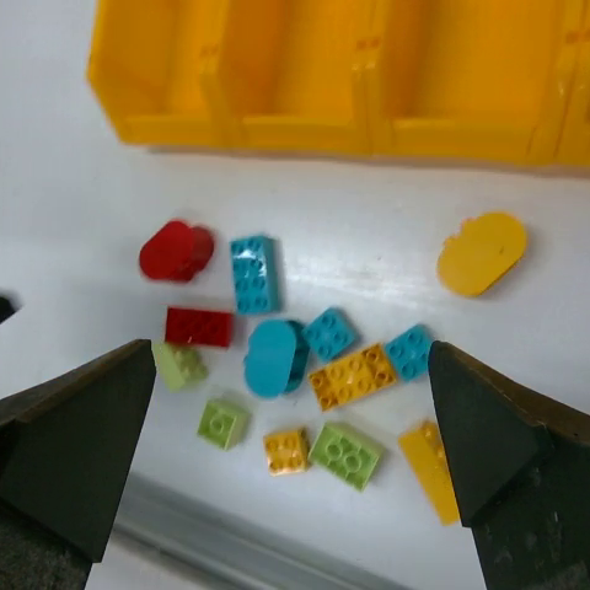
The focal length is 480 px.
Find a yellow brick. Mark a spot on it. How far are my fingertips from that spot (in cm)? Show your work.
Where the fingertips would meet: pixel (289, 353), depth ≈ 14.9 cm
Yellow brick: pixel (285, 448), depth ≈ 37.3 cm
Ahead = object depth - fingertip depth = 37.3 - 14.9 = 22.4 cm
Right of the fingertips ≈ -1.2 cm
Down from the fingertips ≈ 10.2 cm
Straight-line distance = √(ahead² + right² + down²) = √(22.4² + (-1.2)² + 10.2²) = 24.6 cm
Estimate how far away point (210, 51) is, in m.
0.347
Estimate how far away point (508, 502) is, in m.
0.090
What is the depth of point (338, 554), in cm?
37.3
